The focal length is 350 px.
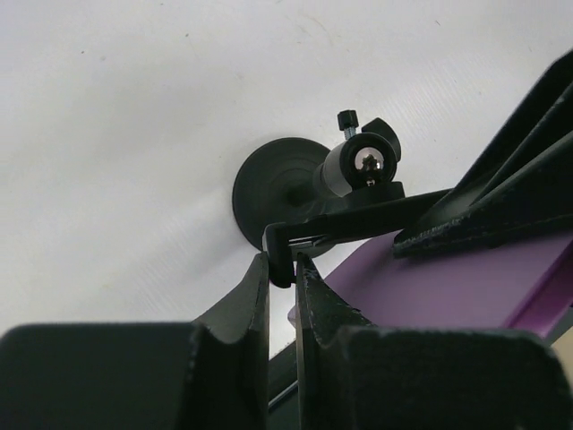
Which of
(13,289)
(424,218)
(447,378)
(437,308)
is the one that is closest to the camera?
(447,378)

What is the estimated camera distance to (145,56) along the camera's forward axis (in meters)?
0.31

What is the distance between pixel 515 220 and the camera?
85 millimetres

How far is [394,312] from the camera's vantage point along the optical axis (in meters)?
0.11

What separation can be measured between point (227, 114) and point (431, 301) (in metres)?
0.27

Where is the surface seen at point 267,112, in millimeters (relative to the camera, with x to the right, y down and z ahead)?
(-20, -100, 323)

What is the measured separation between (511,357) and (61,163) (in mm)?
345

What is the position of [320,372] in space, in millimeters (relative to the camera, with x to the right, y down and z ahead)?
(4, 21, 50)

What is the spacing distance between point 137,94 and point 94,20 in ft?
0.24

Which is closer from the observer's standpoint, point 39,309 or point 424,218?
point 424,218

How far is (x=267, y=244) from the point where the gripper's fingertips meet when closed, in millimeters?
12

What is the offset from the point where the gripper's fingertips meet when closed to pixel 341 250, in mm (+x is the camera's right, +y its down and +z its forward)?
(51, 11, 179)

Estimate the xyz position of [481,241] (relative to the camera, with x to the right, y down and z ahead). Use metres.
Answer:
(0.053, 0.006, 0.097)

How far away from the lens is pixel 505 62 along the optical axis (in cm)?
36.2

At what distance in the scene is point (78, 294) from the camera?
293 mm

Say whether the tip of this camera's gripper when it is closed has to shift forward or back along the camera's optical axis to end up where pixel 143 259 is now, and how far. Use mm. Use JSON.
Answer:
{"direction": "forward", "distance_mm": 153}

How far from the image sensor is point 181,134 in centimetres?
31.1

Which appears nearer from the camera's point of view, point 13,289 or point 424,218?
point 424,218

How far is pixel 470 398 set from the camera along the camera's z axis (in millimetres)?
30

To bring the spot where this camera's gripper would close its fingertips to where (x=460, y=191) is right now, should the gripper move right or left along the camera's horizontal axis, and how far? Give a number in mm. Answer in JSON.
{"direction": "right", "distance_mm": 56}

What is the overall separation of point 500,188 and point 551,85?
0.03 metres

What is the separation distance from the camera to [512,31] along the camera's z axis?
365mm

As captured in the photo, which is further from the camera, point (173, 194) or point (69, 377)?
point (173, 194)

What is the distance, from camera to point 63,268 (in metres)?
0.29

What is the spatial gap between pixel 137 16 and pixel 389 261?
1.021 feet

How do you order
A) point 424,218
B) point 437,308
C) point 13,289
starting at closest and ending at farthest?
point 437,308, point 424,218, point 13,289

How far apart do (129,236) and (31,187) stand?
0.09 m
